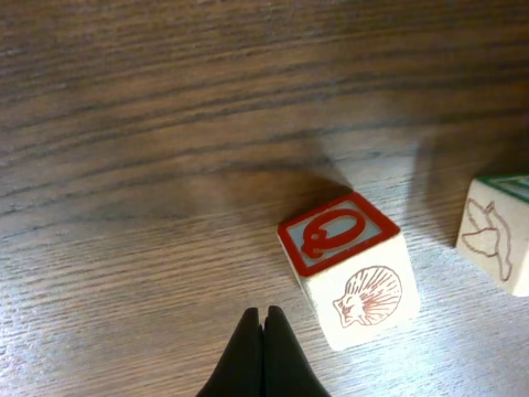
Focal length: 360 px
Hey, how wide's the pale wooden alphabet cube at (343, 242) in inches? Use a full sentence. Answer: The width of the pale wooden alphabet cube at (343, 242) is 1.2 inches.
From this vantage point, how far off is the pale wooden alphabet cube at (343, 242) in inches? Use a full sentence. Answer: The depth of the pale wooden alphabet cube at (343, 242) is 3.9 inches.
